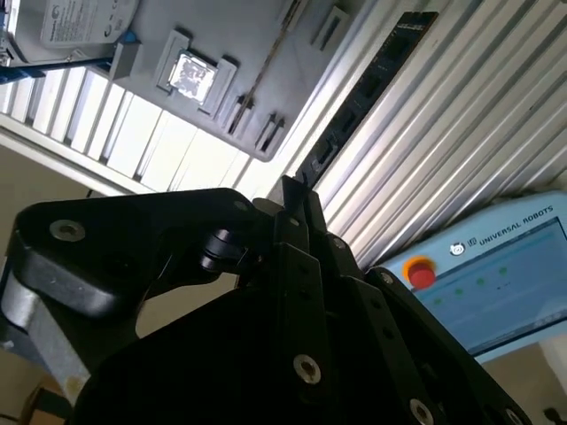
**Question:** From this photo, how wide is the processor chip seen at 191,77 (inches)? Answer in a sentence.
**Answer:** The breadth of the processor chip seen at 191,77 is about 1.4 inches.

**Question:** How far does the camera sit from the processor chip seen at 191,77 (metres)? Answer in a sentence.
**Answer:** The estimated depth of the processor chip seen at 191,77 from the camera is 0.320 metres.

